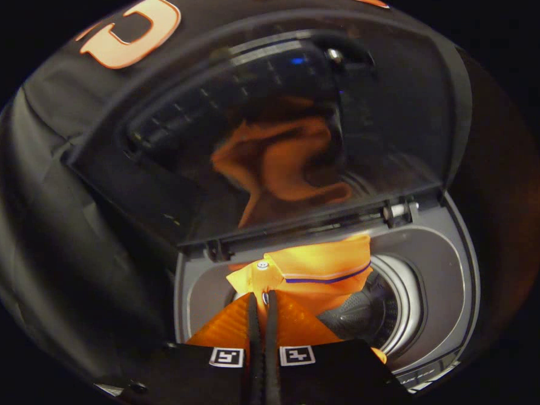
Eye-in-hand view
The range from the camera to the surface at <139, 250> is 58 centimeters.
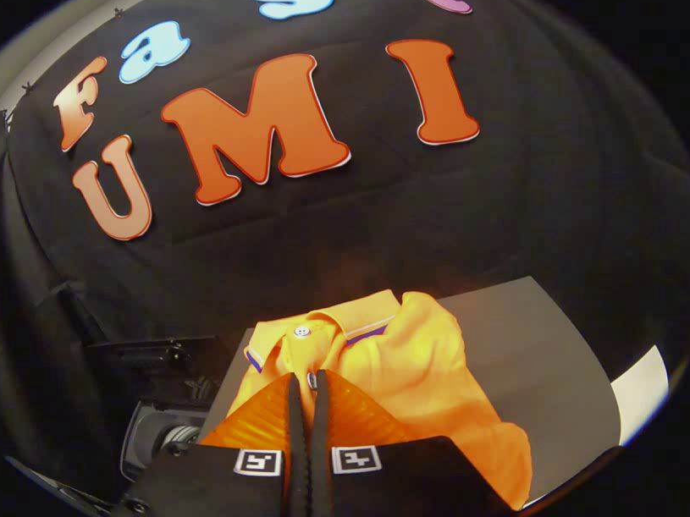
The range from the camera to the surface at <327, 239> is 66 centimeters.
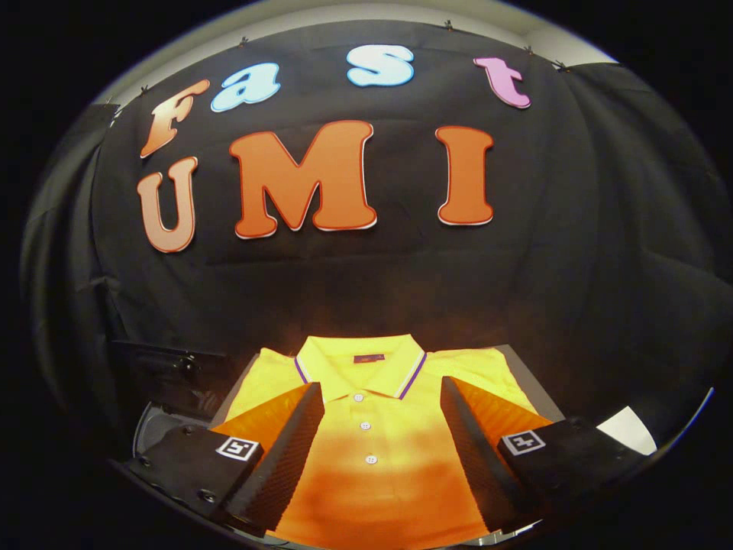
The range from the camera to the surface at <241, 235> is 61 centimeters.
